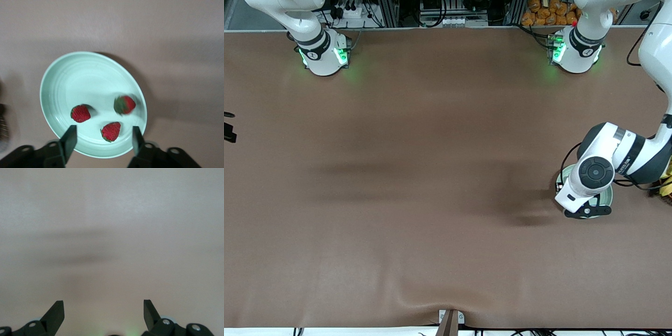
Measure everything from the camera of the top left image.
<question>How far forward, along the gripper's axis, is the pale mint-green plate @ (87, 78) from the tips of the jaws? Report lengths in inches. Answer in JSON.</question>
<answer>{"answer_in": 3.2}</answer>
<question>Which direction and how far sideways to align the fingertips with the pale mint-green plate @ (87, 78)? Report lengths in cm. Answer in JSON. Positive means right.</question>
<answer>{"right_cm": -3.5}</answer>
